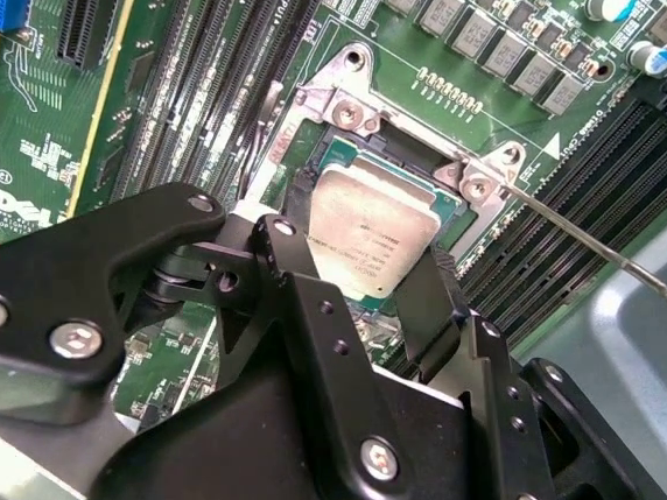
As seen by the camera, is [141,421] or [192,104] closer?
[192,104]

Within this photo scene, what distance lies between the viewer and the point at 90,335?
0.210ft

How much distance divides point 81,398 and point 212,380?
14.9 cm

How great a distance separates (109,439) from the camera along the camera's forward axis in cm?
6.2

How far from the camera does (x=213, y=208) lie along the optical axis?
109mm

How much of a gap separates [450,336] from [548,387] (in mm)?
26

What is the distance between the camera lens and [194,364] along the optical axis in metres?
0.196

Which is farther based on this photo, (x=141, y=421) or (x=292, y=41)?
(x=141, y=421)

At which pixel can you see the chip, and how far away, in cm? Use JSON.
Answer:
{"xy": [370, 229], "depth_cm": 14.9}

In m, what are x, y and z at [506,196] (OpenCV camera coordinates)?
(0.055, -0.017, 0.147)

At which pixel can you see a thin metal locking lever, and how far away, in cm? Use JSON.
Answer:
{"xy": [595, 247], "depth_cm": 10.7}

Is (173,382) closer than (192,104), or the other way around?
(192,104)

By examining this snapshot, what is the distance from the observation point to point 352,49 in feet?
0.415

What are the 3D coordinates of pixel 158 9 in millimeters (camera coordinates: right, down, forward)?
(-42, -58, 110)

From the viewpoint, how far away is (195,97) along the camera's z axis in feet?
0.439

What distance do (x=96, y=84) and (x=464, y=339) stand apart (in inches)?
4.94

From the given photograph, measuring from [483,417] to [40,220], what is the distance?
15.5cm

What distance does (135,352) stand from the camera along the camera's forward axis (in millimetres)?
193

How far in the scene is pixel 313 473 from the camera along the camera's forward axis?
64mm
